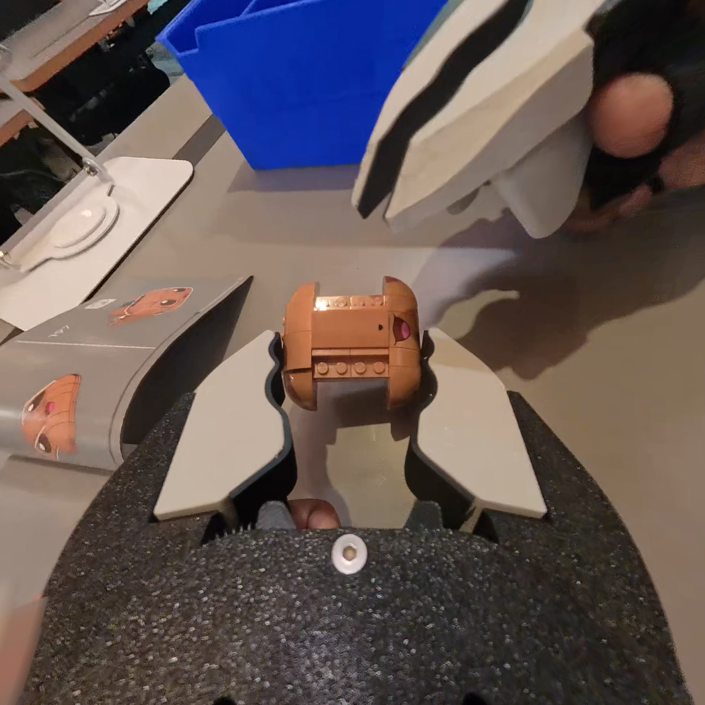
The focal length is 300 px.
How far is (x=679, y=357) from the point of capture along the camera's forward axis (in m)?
0.141

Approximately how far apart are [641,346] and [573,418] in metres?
0.053

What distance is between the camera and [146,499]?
6.2cm

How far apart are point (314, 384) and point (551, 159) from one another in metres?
0.111

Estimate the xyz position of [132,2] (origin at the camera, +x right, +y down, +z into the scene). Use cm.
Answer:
(-86.4, -137.3, 115.9)

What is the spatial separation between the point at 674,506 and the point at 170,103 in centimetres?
63.3

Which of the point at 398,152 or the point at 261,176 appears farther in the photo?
the point at 261,176

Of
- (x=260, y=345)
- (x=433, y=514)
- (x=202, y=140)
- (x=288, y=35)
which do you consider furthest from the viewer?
(x=202, y=140)

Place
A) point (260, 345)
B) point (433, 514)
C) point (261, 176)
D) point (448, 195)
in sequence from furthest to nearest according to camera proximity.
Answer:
point (261, 176), point (260, 345), point (448, 195), point (433, 514)

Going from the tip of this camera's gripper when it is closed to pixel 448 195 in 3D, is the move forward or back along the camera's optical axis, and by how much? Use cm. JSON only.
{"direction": "back", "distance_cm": 6.1}

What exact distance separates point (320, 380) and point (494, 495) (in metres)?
0.082

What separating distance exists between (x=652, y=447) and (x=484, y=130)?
14.8 centimetres

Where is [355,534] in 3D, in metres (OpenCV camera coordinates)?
(0.001, 0.032, 0.052)

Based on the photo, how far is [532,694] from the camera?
37 millimetres

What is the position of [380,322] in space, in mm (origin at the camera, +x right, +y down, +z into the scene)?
(12, -12, 121)

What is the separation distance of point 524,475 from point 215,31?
0.293 metres

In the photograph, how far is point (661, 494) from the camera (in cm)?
12.1

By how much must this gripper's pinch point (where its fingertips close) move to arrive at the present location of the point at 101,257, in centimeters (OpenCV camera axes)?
(-23.6, -8.0, 13.6)

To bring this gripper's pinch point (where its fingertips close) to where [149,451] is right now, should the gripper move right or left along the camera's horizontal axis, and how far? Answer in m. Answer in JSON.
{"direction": "left", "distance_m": 0.048}

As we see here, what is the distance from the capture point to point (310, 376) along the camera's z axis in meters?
0.123

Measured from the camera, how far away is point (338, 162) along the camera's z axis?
0.866 feet

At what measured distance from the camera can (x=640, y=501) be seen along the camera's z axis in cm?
12.2

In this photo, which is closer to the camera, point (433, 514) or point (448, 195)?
point (433, 514)

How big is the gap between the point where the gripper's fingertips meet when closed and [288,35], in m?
0.195

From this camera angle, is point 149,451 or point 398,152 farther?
point 398,152

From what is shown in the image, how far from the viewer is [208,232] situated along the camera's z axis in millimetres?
267

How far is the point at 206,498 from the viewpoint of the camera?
2.44 inches
